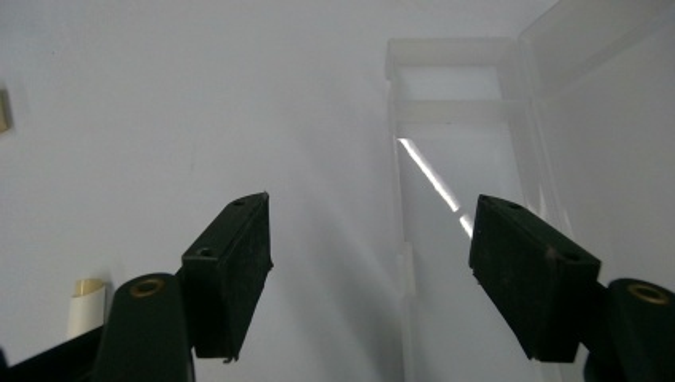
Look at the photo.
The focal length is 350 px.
the spot at pixel (265, 153) camera distance: 0.187 m
true distance the spot at pixel (593, 109) to the spot at pixel (460, 134): 0.075 m
the spot at pixel (460, 134) depth from viewpoint: 0.189 m
camera-to-spot at pixel (422, 295) distance: 0.159 m
the spot at pixel (593, 109) observed depth: 0.189 m
